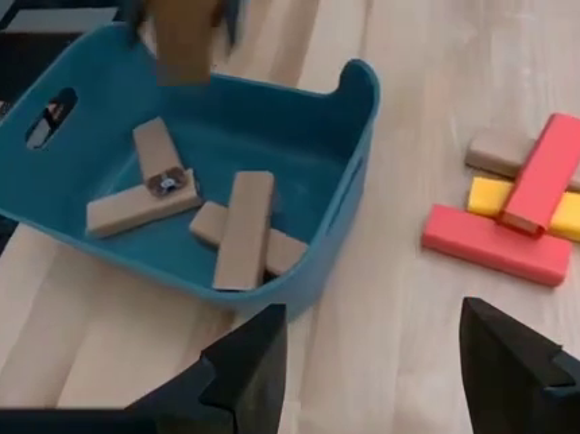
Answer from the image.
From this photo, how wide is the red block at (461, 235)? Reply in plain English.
I'd put it at 23 millimetres.
